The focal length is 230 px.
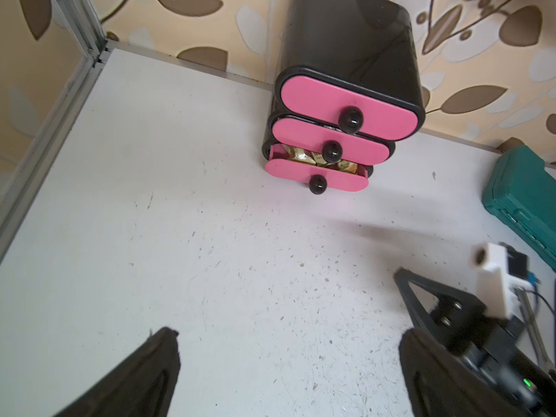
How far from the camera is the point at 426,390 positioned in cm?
7.8

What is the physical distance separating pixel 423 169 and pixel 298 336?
41.0 centimetres

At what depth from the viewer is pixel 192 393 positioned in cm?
28.6

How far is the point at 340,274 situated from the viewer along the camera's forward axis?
0.369 metres

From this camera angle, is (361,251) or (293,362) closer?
(293,362)

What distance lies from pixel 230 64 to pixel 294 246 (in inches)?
14.38

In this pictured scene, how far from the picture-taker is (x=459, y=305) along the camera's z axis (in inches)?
9.47

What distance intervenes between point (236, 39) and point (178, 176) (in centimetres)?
26.3

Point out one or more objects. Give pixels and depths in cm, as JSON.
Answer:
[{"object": "lowest drawer", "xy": [316, 176], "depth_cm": 38.0}]

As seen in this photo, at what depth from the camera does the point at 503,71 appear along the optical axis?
0.417 m

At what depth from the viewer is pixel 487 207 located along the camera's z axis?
1.555ft

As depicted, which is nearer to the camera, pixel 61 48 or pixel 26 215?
pixel 26 215

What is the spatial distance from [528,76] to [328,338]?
59.1 centimetres

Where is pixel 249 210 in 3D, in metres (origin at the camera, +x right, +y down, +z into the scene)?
(-0.044, 0.003, 0.379)

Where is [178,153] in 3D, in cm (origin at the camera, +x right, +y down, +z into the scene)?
(-16.1, -8.4, 39.1)

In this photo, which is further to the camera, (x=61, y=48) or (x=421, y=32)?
(x=61, y=48)

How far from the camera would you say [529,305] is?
1.341 feet

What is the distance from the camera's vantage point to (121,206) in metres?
0.346
